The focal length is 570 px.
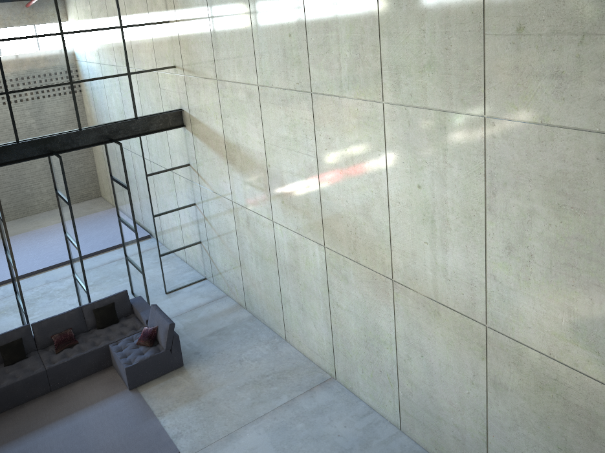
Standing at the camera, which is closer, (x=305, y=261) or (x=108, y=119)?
(x=305, y=261)

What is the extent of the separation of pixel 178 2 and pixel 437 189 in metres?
6.59

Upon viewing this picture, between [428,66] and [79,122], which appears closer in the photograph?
[428,66]

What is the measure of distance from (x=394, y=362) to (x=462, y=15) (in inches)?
182

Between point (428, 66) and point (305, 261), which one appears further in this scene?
point (305, 261)

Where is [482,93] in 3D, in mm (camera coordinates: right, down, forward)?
(1716, -1265, 5323)

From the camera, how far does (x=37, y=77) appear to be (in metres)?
9.62

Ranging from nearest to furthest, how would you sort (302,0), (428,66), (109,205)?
(428,66)
(302,0)
(109,205)

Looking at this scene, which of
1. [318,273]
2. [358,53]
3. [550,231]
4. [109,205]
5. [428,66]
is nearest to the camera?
[550,231]

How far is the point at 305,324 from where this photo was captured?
31.5ft

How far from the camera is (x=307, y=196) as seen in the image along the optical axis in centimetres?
840

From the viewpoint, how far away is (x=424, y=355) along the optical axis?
7303 mm

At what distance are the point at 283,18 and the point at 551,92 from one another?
405 cm

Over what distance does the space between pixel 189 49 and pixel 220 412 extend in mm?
6241

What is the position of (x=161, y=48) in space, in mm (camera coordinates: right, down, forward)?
(-2772, -3485, 10738)

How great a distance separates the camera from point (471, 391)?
22.3 ft

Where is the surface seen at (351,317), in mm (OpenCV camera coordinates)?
(700, 1283, 8397)

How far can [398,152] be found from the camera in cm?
652

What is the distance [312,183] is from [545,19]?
4216 mm

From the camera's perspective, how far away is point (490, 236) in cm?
583

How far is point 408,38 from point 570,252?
2628mm

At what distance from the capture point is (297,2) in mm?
7182

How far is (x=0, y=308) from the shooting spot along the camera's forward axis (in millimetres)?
12385
